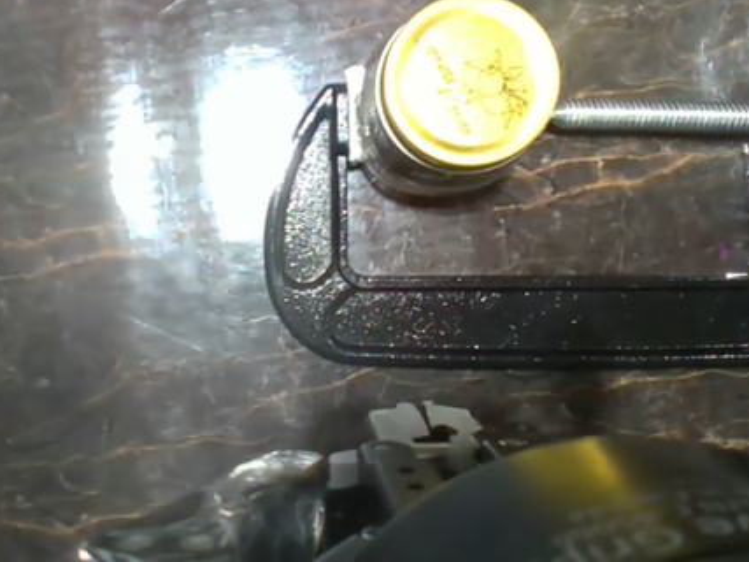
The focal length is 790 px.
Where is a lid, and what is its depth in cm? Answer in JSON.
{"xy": [470, 62], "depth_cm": 31.9}
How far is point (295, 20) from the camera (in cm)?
41.1
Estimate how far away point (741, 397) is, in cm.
40.5
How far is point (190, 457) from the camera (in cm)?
40.6
